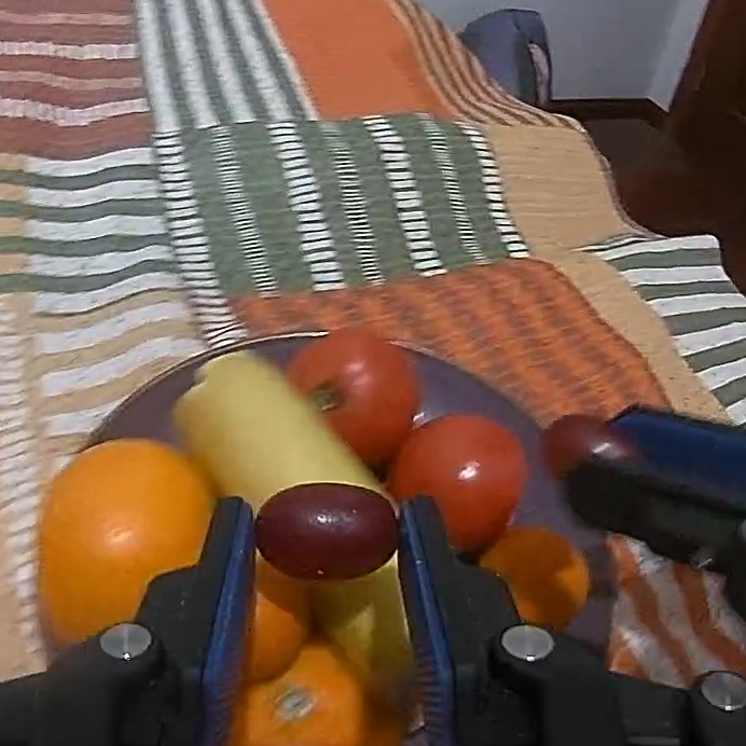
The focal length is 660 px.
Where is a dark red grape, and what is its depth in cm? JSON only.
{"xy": [326, 532], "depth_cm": 11.4}
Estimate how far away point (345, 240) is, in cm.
37.1
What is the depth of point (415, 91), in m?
0.448
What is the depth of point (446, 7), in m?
1.415
